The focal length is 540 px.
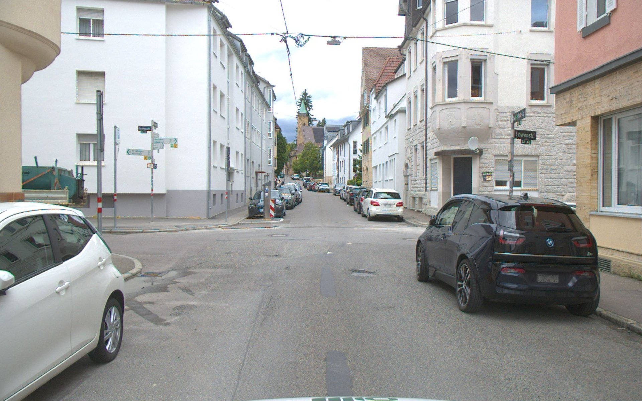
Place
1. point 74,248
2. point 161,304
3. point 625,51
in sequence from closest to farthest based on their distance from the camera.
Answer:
point 74,248
point 161,304
point 625,51

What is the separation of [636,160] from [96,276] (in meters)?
10.4

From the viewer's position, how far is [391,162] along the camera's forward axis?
44362 mm

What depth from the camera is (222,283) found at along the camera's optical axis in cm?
940

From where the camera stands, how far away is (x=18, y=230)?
378 cm

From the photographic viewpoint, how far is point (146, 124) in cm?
2551

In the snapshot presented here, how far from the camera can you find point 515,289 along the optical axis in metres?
6.79

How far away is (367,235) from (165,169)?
11.6 meters

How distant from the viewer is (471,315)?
709 centimetres

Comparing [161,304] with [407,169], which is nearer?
[161,304]

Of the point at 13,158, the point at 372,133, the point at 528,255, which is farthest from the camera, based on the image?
the point at 372,133

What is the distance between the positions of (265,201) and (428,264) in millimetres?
16407

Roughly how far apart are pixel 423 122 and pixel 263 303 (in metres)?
25.0

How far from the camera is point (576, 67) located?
40.6 feet

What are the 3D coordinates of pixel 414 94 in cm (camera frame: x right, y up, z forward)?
(557, 618, 3408)

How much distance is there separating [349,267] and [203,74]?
17.7m

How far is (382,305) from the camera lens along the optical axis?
301 inches

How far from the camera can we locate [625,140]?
11066mm

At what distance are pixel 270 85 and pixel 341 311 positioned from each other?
52850mm

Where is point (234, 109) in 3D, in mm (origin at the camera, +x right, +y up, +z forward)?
(-5876, 5343, 34554)

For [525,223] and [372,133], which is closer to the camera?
[525,223]

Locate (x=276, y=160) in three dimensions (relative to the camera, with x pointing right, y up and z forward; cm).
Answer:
(-676, 472, 7305)

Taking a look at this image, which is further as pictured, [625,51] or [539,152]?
[539,152]
